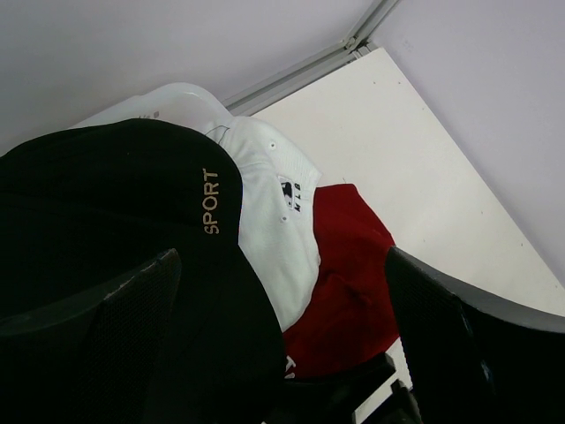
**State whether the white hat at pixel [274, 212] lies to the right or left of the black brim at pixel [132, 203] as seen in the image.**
right

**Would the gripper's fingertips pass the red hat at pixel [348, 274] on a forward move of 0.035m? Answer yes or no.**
no

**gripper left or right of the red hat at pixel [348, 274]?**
left

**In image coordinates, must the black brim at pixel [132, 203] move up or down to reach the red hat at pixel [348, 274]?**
down

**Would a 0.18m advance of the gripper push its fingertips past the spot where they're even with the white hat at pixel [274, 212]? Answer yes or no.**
yes

